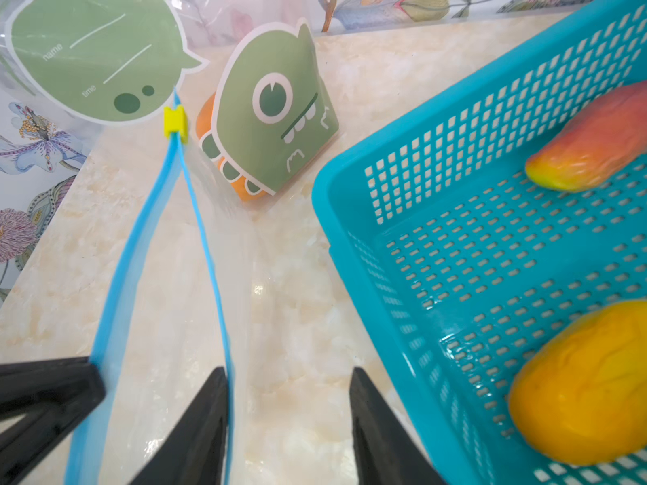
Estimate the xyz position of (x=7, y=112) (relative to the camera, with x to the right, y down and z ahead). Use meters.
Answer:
(-0.528, -0.203, 0.385)

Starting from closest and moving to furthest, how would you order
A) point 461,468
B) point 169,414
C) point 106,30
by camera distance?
point 461,468 < point 106,30 < point 169,414

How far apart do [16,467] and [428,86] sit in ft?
1.434

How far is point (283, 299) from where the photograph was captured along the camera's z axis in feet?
0.992

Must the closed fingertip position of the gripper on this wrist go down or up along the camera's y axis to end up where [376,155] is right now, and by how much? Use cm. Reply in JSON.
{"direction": "up", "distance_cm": 11.0}

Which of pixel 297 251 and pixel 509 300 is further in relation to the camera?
pixel 297 251

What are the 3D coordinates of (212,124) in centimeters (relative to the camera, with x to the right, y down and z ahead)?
(-10.0, -9.9, 22.9)

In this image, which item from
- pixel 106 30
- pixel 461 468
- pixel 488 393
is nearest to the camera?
pixel 461 468

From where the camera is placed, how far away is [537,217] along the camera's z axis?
271 millimetres

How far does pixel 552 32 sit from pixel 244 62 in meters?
0.230

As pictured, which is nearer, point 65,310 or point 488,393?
point 488,393

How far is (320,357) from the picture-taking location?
0.902 feet

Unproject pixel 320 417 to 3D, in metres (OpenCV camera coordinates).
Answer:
(-0.005, 0.150, 0.258)

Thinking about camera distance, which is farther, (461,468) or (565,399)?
(565,399)

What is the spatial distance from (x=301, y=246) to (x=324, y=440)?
6.99 inches

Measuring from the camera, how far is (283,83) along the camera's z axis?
245 mm

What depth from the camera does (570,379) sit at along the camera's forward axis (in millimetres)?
199

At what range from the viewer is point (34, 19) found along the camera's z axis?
0.154 meters

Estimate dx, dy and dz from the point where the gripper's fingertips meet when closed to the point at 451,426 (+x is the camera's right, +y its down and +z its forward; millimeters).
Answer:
(78, 44, 62)

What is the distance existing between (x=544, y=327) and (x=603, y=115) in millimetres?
168

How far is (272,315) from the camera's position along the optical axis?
0.978 ft

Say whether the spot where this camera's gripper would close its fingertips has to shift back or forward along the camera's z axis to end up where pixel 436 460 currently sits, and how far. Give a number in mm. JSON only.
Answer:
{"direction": "forward", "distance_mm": 53}

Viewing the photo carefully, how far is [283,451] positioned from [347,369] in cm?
9.1

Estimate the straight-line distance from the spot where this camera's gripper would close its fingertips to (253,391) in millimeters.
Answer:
213

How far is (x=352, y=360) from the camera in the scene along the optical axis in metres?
0.269

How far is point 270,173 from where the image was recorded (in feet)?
0.974

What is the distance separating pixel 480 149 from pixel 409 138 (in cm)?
8.8
